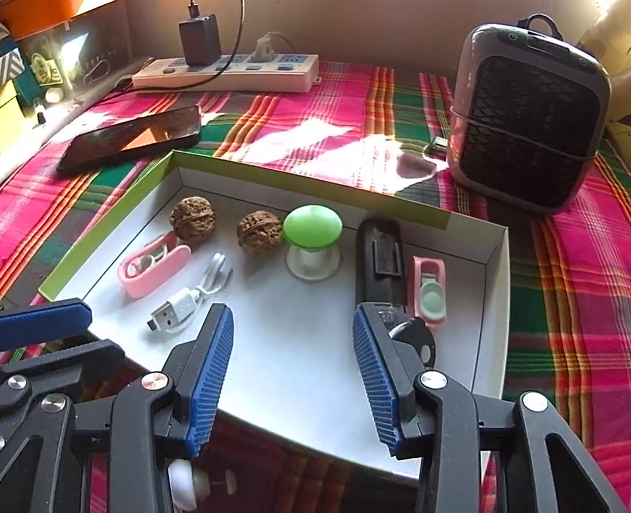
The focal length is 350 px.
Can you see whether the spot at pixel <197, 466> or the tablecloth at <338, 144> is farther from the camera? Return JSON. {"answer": "tablecloth at <338, 144>"}
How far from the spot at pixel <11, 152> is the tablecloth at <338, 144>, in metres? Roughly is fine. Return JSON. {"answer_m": 0.45}
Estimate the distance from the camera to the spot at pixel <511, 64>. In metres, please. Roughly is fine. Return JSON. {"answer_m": 0.18}
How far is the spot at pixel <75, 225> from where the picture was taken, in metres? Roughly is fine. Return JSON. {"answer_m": 0.24}
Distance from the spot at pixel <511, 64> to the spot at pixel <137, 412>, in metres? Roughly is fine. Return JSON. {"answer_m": 0.25}
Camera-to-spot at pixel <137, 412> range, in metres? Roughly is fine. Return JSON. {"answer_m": 0.07}
